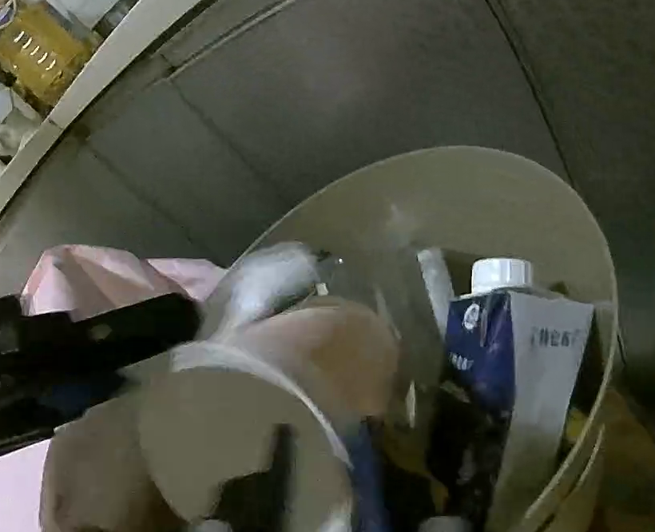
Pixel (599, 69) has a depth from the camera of 244 millimeters.
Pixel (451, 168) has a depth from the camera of 210 millimeters.
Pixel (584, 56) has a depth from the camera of 243 millimeters.
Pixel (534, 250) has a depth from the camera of 178 millimeters.
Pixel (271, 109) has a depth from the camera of 461 millimeters.
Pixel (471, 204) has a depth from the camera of 209 millimeters.
